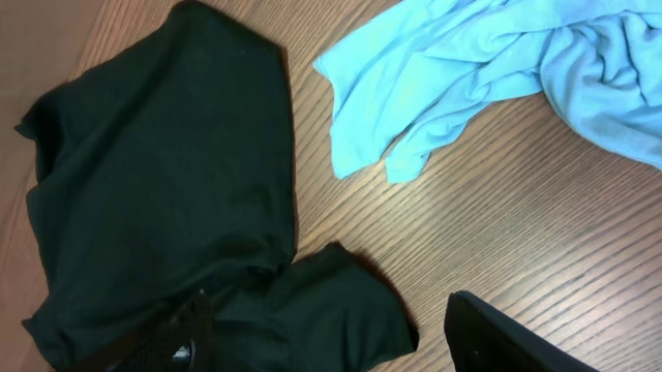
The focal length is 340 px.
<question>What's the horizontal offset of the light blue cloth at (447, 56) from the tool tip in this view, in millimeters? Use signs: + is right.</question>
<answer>90</answer>
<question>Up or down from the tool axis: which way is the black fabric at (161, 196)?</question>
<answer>down</answer>
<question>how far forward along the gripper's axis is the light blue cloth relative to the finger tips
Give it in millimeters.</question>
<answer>202</answer>
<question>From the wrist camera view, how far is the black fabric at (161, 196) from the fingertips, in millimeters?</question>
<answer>404</answer>
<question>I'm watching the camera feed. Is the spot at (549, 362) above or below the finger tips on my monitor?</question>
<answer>below</answer>
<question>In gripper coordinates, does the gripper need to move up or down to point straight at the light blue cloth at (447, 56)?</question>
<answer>up</answer>
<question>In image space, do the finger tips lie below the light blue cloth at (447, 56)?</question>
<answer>yes</answer>
